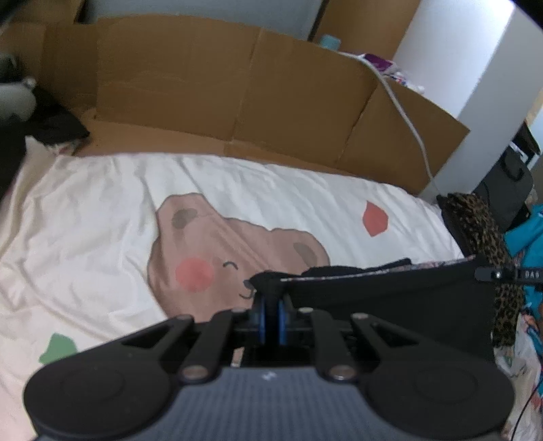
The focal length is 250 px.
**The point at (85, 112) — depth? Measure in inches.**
It's 14.1 inches away.

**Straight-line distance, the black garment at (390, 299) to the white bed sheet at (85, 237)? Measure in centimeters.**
The distance is about 31.3 centimeters.

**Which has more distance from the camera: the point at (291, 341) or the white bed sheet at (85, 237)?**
The white bed sheet at (85, 237), by depth.

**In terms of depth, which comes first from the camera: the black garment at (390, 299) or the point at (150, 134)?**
Going with the black garment at (390, 299).

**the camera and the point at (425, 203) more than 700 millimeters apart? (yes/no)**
No.

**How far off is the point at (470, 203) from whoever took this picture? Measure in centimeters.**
Around 43.6 centimeters.

